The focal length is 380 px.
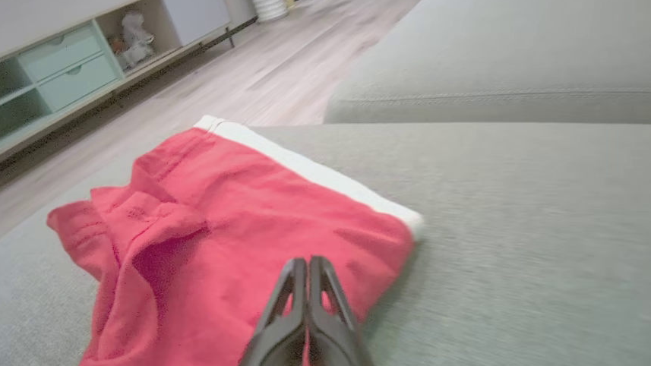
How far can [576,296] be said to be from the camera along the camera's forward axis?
162 millimetres

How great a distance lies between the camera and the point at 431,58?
551 mm

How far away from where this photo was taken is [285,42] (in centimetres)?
258.7

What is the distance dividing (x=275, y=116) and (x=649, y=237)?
143.4 centimetres

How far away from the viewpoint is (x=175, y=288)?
0.164 meters

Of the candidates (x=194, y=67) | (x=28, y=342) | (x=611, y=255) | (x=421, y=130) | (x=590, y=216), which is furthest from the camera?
(x=194, y=67)

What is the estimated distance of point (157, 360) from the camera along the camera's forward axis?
0.135m

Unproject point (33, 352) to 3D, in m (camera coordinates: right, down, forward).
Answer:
(-0.195, 0.111, 0.220)

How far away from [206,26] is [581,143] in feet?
9.033

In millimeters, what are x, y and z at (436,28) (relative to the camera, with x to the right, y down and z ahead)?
(172, -239, 634)

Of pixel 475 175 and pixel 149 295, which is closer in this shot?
pixel 149 295

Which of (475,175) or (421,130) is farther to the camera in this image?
(421,130)

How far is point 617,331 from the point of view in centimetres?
14.5

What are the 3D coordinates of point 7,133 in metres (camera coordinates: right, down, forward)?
(-1.593, -0.257, 1.801)

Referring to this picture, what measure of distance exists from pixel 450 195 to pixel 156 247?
0.583 ft

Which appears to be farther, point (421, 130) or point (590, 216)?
point (421, 130)

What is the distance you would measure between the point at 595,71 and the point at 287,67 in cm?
179.2

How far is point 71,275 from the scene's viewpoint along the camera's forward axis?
0.919ft

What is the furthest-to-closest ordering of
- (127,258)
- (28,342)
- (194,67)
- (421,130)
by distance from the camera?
(194,67) → (421,130) → (28,342) → (127,258)

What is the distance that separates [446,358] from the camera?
0.498 ft

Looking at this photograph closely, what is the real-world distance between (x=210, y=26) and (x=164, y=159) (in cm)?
272.8

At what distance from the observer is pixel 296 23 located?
3035 mm

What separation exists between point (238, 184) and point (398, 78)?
15.46 inches
